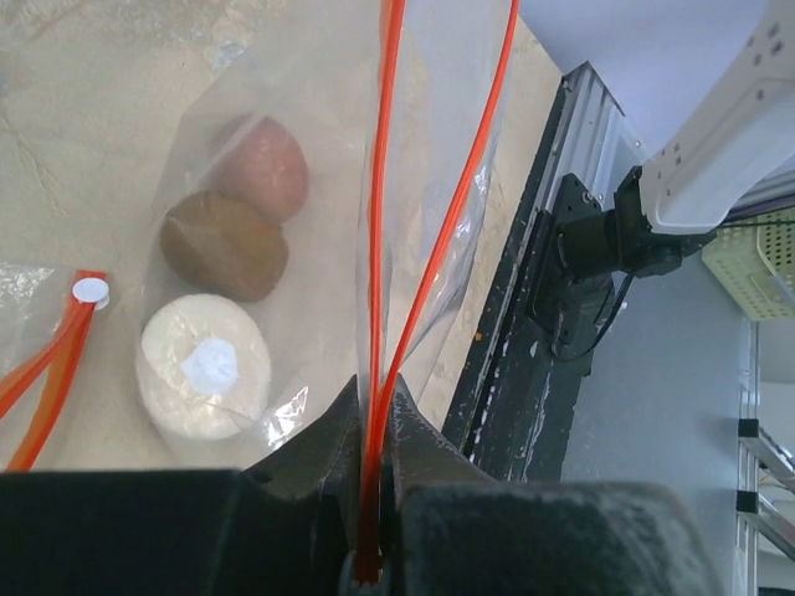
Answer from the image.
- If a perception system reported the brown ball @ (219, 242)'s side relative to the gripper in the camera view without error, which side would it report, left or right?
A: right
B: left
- B: left
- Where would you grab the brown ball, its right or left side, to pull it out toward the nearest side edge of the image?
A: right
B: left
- B: left
